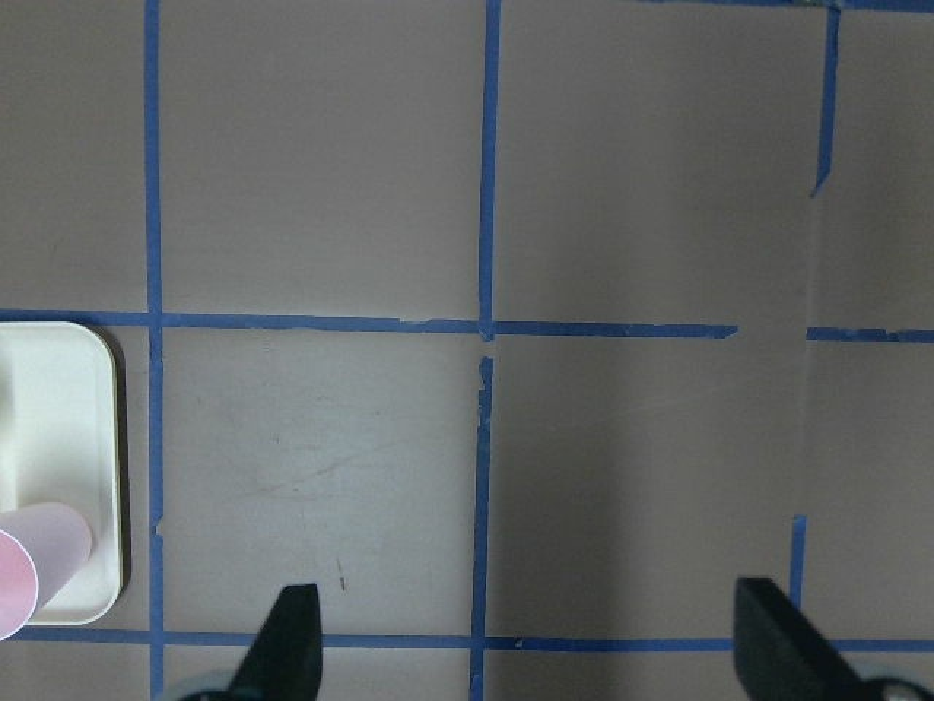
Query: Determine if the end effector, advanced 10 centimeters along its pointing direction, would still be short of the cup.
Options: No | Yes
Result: Yes
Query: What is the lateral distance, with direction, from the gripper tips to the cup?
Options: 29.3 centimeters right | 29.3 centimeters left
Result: 29.3 centimeters left
